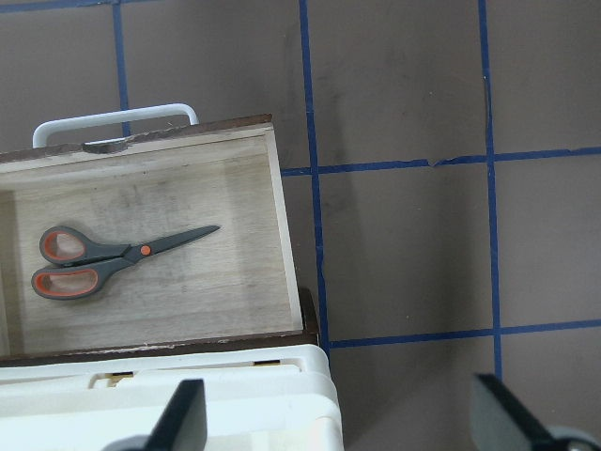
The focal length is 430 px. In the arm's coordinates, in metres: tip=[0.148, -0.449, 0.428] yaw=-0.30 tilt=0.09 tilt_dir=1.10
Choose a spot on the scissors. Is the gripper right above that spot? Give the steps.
Scissors: at (86, 262)
Spot straight below the gripper: (308, 266)
Gap right in the picture ≈ -0.237 m
Gap up in the picture ≈ 0.023 m
Picture right, in the arm's axes = (cos(yaw), sin(yaw)) = (cos(-0.30), sin(-0.30)) = (0.955, -0.296)
Picture up, in the arm's axes = (-sin(yaw), cos(yaw)) = (0.296, 0.955)
Move = gap right * picture right + gap up * picture up = -0.237 * (0.955, -0.296) + 0.023 * (0.296, 0.955) = (-0.220, 0.092) m
Target = tip + move = (0.148, -0.449) + (-0.220, 0.092) = (-0.072, -0.357) m
Length of the move = sqrt((-0.220)^2 + 0.092^2) = 0.238 m
Lined up (within 0.02 m)? 0.238 >= 0.02, so no
